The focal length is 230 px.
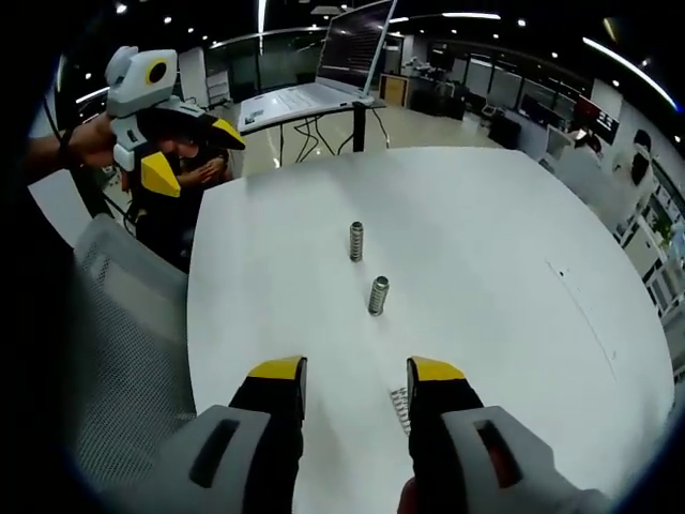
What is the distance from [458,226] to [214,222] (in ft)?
1.393

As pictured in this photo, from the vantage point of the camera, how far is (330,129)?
2851 mm

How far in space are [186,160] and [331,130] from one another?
252.1 centimetres

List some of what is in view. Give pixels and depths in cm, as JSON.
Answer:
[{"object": "loose spring", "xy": [398, 407], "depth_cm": 18.1}]

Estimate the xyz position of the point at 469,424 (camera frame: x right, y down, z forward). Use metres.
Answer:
(0.036, 0.050, 0.049)

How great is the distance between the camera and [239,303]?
25.1 cm

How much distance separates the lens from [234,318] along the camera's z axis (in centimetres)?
23.7

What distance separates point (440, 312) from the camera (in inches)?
9.80

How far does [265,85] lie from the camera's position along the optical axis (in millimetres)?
4177

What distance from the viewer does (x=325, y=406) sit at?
0.599 ft

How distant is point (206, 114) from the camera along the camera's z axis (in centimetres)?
17.5

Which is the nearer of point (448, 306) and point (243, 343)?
point (243, 343)

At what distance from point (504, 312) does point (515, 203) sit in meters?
0.319

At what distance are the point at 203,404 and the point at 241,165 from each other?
243.8cm

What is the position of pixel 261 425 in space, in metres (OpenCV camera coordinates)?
(-0.028, 0.051, 0.053)

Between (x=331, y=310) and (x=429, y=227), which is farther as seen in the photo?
(x=429, y=227)

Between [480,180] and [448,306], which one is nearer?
[448,306]

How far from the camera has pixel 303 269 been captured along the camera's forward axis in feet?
0.940
